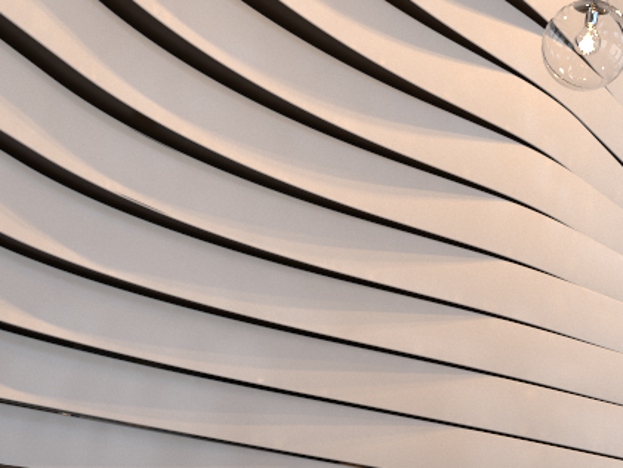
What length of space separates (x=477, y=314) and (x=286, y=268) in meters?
0.66

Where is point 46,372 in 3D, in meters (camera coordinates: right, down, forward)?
(-0.71, 0.36, 3.46)

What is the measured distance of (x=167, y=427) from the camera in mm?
3760

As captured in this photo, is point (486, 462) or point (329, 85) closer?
point (329, 85)

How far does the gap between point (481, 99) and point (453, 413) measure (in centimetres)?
95

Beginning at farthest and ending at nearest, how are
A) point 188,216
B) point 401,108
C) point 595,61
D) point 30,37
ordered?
point 401,108
point 188,216
point 30,37
point 595,61

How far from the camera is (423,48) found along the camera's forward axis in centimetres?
385

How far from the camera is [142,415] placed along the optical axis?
3712 millimetres

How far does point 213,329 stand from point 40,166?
86 cm

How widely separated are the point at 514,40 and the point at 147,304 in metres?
1.39

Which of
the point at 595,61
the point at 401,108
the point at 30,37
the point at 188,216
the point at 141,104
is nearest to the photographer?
the point at 595,61

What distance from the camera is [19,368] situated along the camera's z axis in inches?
133

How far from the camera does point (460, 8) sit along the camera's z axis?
391cm

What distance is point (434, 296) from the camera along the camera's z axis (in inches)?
158

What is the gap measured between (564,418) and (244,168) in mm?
1423

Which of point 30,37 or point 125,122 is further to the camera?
point 125,122

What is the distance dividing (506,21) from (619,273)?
107 cm

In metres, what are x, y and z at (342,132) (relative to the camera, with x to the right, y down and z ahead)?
(0.09, -0.28, 3.78)

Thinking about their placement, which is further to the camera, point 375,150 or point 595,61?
point 375,150

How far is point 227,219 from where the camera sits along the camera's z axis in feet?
11.8

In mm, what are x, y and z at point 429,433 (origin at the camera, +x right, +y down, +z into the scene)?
(371, 616, 4039)

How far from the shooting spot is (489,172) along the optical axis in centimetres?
409

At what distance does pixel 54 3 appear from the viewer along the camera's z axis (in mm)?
2811
